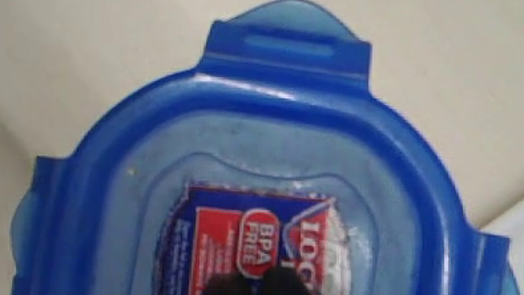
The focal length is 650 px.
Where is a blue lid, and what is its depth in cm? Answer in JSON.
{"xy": [271, 133], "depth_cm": 12.7}
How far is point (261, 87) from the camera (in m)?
0.127
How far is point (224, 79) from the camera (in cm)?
12.7
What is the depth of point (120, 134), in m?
0.128
